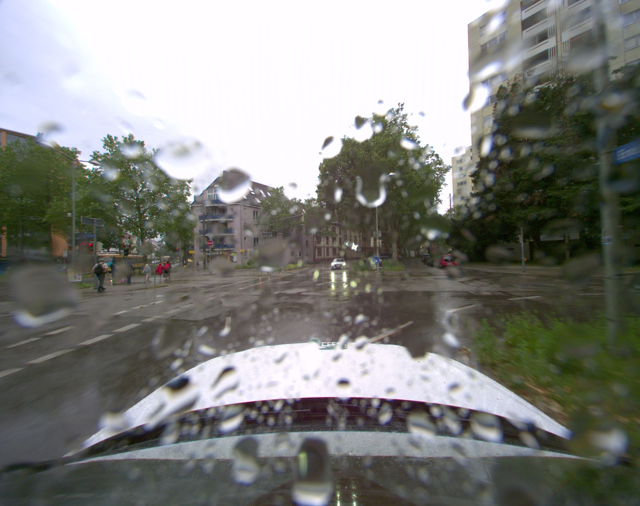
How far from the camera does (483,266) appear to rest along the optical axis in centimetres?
2526

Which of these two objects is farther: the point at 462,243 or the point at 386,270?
the point at 462,243

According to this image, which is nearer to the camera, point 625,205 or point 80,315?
point 80,315

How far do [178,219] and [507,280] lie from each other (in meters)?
32.8

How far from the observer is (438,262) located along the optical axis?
28.3 metres

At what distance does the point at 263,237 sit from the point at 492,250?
134 feet

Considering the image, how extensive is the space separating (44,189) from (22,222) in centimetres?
1051

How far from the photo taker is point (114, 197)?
28.4 metres

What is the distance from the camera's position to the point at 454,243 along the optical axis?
33641 millimetres

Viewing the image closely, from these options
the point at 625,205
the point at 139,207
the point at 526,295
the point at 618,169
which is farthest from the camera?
the point at 139,207

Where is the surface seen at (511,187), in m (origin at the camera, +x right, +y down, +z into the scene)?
(17.37, -5.86, 22.18)

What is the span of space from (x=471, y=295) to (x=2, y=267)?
210 feet

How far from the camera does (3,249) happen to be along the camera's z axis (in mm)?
37584

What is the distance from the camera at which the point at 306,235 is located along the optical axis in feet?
187

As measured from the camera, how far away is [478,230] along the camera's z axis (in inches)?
1227

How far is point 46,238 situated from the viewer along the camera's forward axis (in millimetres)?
35914

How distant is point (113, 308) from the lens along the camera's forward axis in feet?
24.5

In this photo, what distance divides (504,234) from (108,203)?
47.7 metres

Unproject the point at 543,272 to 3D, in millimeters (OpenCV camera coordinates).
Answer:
(16015, 1543, 17531)

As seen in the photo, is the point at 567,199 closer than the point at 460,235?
Yes

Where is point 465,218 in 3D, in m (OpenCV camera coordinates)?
(19.07, -4.46, 32.39)

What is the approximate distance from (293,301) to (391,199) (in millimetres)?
21985

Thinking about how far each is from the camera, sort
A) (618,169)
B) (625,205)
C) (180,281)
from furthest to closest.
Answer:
(180,281) > (618,169) > (625,205)
